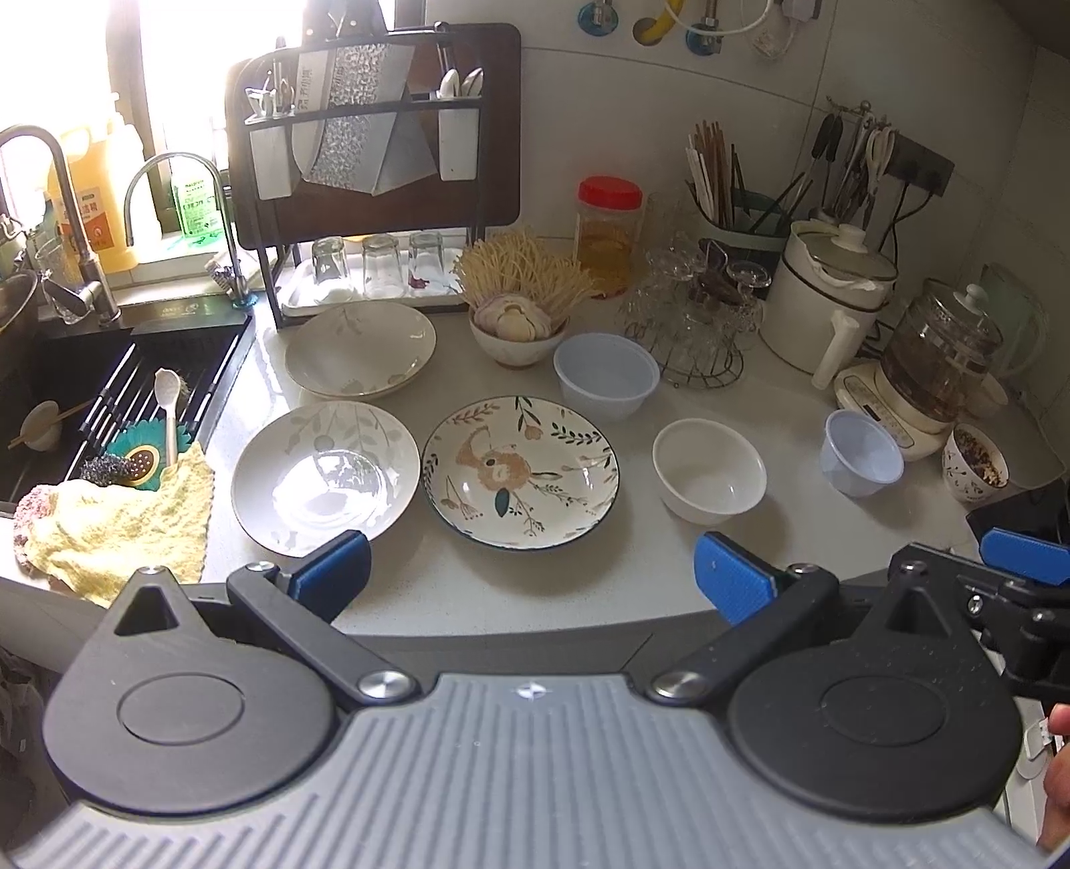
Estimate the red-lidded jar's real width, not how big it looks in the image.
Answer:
0.087 meters
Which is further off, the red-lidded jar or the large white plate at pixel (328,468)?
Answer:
the red-lidded jar
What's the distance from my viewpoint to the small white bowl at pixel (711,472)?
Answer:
0.508 meters
